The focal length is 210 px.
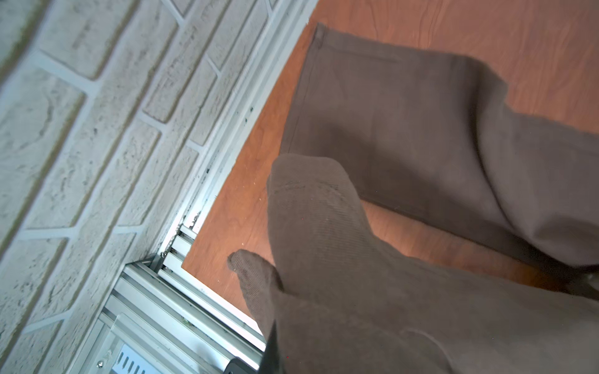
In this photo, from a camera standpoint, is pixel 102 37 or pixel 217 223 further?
pixel 217 223

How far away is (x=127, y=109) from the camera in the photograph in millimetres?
236

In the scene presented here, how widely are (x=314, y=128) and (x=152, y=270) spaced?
1.166ft

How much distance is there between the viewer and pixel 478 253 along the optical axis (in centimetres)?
27.0

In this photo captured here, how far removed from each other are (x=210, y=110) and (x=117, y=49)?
15.5 cm

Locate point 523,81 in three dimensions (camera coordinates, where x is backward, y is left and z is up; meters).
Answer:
(-0.285, -0.311, 0.143)

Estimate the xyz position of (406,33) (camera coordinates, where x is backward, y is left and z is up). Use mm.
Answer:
(-315, -168, 226)

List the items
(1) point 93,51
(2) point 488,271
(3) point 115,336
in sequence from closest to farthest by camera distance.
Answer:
(1) point 93,51 < (2) point 488,271 < (3) point 115,336

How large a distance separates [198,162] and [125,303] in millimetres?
243

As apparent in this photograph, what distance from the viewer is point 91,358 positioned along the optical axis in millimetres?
326

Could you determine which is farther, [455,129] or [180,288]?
[180,288]

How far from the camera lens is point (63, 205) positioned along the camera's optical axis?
0.22m

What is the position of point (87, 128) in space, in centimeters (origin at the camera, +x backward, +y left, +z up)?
(-20.9, 20.5, 6.1)

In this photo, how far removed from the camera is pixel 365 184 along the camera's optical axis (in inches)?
11.78

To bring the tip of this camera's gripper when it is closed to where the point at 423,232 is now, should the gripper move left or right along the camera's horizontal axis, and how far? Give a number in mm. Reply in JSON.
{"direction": "right", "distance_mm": 174}

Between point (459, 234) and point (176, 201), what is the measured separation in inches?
17.50

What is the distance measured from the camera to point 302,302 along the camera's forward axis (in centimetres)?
8.9

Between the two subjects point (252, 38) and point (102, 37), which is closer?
point (102, 37)

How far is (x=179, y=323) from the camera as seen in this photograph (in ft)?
1.04

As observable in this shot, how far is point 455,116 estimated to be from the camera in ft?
0.96

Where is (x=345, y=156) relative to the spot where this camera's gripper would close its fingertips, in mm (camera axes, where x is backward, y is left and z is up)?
(-214, -76, 102)

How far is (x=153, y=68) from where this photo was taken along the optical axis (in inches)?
9.49

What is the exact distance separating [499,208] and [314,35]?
35.2 centimetres

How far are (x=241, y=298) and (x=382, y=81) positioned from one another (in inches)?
14.42

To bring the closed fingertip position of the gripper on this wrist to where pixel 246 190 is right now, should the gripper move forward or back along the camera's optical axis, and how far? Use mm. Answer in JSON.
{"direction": "forward", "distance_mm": 232}

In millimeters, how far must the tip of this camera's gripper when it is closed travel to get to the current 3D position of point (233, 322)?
280

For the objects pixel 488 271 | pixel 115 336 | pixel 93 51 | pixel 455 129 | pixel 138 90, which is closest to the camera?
pixel 93 51
